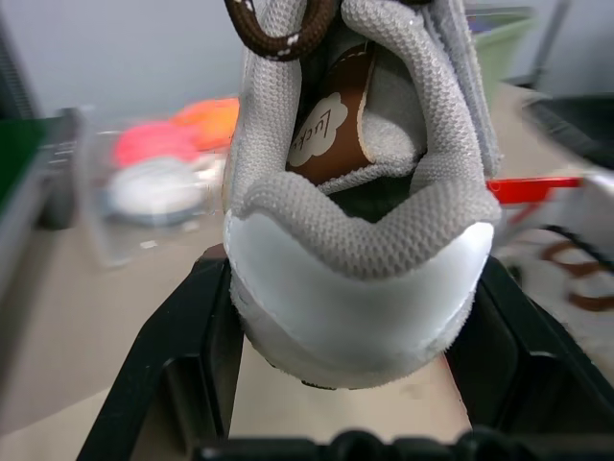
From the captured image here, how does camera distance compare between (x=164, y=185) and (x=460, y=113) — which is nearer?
(x=460, y=113)

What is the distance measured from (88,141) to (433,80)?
1.498ft

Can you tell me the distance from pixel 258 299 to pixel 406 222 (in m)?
0.028

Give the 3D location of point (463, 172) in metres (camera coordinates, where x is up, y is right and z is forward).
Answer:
(0.010, 0.026, 0.063)

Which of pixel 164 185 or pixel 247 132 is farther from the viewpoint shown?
pixel 164 185

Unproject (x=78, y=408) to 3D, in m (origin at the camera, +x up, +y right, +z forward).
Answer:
(-0.107, -0.139, 0.228)

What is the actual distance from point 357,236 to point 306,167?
31 mm

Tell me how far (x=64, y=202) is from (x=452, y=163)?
38.3 centimetres

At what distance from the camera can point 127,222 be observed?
355 mm

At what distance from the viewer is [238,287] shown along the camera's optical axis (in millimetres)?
69

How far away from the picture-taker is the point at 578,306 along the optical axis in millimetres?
244

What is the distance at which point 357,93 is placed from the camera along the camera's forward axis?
73 mm

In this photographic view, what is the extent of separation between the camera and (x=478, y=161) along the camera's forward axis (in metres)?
0.064

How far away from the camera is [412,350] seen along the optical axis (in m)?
0.062

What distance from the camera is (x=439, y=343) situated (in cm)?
6.5

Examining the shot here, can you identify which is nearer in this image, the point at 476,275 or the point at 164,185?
the point at 476,275

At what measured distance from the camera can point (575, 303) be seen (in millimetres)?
245

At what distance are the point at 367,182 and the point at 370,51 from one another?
2.6 centimetres

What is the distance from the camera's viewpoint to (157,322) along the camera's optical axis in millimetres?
65

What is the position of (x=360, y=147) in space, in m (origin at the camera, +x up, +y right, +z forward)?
(0.016, 0.010, 0.071)
